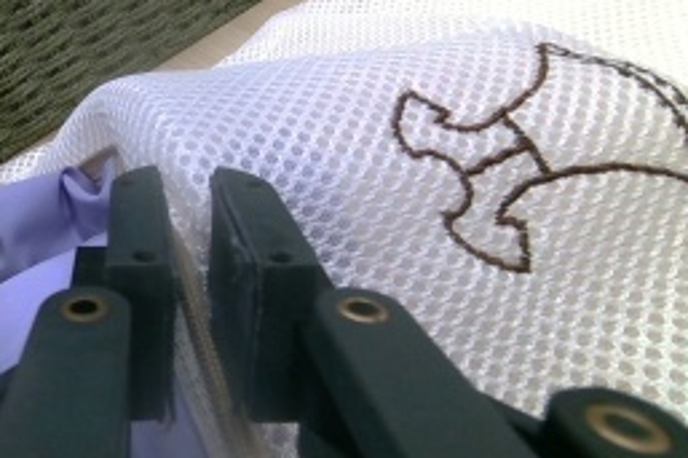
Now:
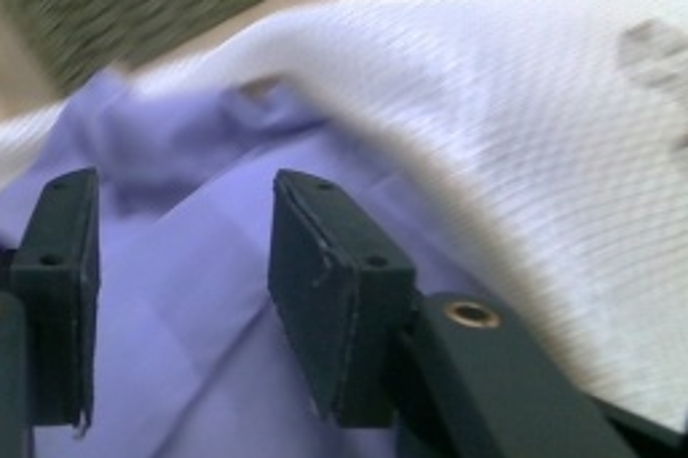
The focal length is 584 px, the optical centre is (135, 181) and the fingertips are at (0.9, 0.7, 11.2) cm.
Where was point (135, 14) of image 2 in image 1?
[7, 101]
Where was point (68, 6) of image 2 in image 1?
out of view
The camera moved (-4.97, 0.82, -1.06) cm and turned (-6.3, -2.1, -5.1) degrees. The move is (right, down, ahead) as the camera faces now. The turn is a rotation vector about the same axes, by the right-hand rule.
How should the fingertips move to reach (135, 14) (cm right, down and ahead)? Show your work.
In image 1: (7, 101)
Lens distortion: small
Corrected for the turn = (7, 101) rotated by (6.3, 2.1, 5.1) degrees = (37, 25)
Shift in x = 37 − 135 = -98 px
Pixels from centre = 37 − 135 = -98 px
Depth = (focal length × move right − pixels from centre × move ahead) / shift = (584 × (-4.97) − (-98) × (-1.06)) / (-98) = (-2902.48 − 103.88) / (-98) = -3006.36 / (-98) = 30.7 cm
Right of the camera = (x − centre x) × depth / focal length = (135 − 135) × 30.7 / 584 = 0.0 cm
Down from the camera = (y − centre y) × depth / focal length = (14 − 181) × 30.7 / 584 = -8.8 cm
From the fingertips = (right, down, depth) − fingertips = (0.0, -8.8, 30.7) − (0.9, 0.7, 11.2) = (-0.9, -9.5, 19.5) cm
Between the fingers? no
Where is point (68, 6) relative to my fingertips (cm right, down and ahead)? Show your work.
In image 1: out of view, so can't triangulate
Depth by eye ≈ 29.5 cm
Right of the camera = (x − centre x) × depth / focal length = (68 − 135) × 29.5 / 584 = -3.4 cm
Down from the camera = (y − centre y) × depth / focal length = (6 − 181) × 29.5 / 584 = -8.8 cm
From the fingertips = (right, down, depth) − fingertips = (-3.4, -8.8, 29.5) − (0.9, 0.7, 11.2) = (-4.3, -9.5, 18.3) cm
Between the fingers? no
